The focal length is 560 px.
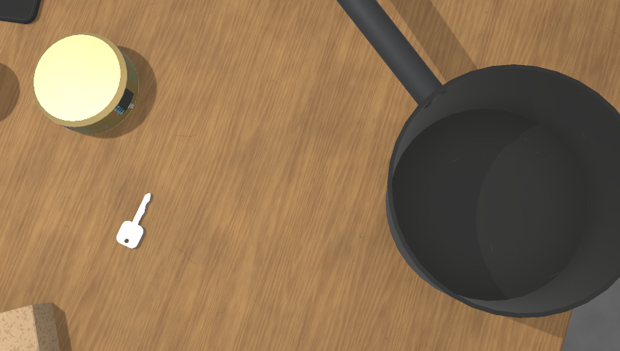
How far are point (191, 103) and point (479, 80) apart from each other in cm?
25.0

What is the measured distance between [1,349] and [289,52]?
13.56 inches

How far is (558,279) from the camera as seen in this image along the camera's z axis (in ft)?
1.44

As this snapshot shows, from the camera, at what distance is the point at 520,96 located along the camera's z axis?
1.426 ft

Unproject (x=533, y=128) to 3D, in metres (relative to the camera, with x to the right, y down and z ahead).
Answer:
(0.186, -0.039, 0.470)

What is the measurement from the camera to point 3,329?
0.46m

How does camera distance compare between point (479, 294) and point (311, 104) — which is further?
point (311, 104)

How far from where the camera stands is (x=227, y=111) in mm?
501

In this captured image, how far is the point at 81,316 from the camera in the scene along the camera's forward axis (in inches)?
19.02

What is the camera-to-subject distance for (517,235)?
457 millimetres

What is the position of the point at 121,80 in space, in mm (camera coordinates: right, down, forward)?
(-160, -81, 478)

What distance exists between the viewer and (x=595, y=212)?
43.9 cm

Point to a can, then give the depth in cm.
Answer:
(85, 83), 48.0 cm

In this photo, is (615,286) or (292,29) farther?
(615,286)

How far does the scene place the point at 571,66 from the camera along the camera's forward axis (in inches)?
18.87

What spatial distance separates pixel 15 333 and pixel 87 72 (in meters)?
0.22

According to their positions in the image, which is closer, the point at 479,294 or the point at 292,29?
the point at 479,294

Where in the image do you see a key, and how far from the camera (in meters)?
(134, 227), 0.488 meters

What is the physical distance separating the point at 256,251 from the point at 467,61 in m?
0.24

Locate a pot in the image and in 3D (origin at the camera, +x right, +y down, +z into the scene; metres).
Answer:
(501, 180), at (0.159, 0.005, 0.465)
